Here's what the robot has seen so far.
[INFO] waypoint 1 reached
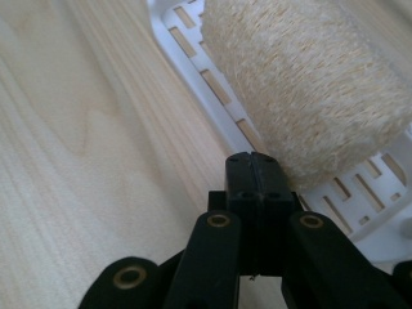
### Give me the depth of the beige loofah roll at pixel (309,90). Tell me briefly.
Close to 3.6 inches.

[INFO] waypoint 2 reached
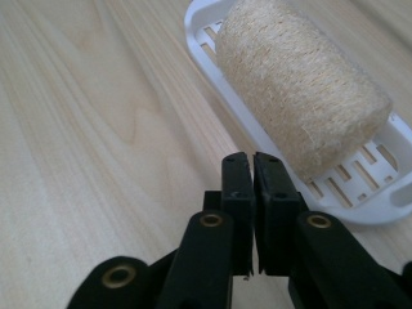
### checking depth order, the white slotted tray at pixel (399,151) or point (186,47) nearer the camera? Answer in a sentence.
The white slotted tray at pixel (399,151) is closer.

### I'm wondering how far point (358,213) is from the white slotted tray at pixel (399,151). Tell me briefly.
About 1.8 inches, straight-line.

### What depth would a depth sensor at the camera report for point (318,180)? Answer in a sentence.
Its depth is about 5.5 inches.

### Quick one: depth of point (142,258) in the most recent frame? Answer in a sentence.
Its depth is about 5.1 inches.

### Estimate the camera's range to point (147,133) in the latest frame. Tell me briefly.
Roughly 6.2 inches.

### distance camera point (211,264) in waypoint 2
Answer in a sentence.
The camera is 2.2 inches from point (211,264) in waypoint 2.

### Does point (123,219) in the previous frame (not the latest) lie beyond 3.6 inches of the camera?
Yep

